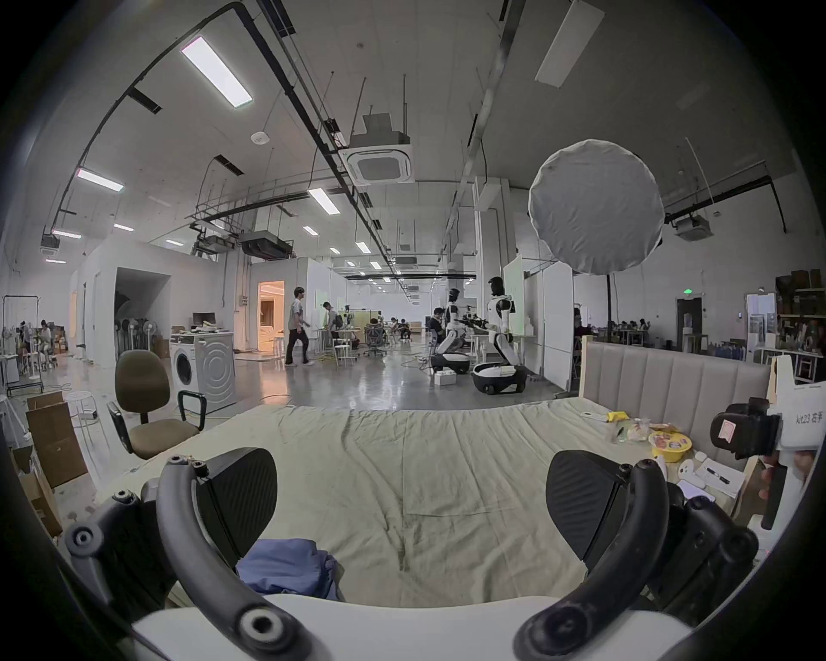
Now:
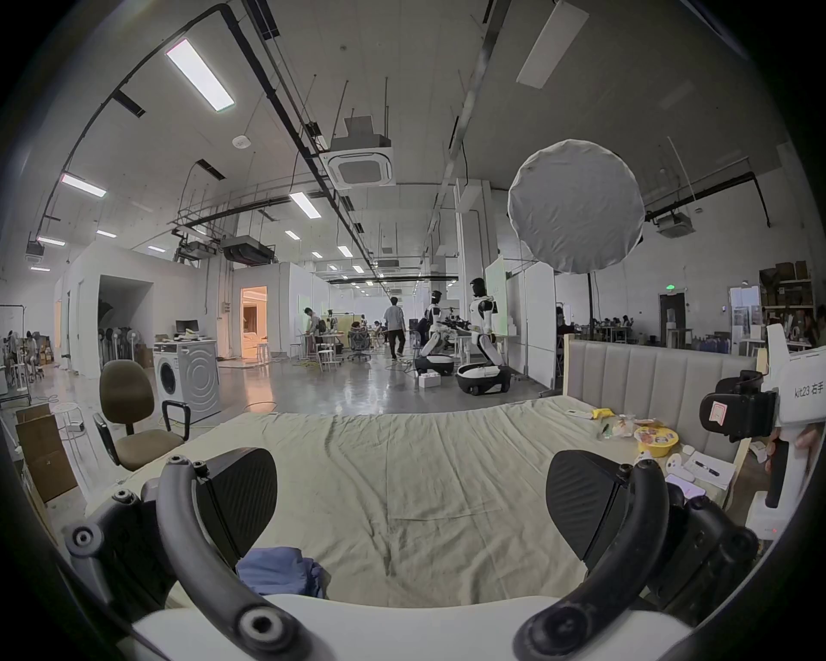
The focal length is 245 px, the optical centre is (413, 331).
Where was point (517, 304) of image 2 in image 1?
[535, 304]
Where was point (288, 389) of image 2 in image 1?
[304, 383]
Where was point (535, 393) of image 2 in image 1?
[550, 394]
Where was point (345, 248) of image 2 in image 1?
[363, 244]
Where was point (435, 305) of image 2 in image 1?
[452, 303]
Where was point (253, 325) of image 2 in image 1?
[269, 318]
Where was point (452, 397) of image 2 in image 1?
[467, 395]
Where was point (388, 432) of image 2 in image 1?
[404, 428]
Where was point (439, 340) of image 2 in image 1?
[456, 338]
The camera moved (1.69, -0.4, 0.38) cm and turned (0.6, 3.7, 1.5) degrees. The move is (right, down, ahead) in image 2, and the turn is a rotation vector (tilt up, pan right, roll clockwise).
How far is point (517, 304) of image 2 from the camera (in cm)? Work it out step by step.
Match in image 1: (535, 304)
Lens distortion: too large to triangulate
Estimated depth ≈ 399.1 cm
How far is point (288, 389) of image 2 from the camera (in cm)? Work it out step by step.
Match in image 1: (304, 383)
Lens distortion: too large to triangulate
Estimated depth ≈ 367.6 cm
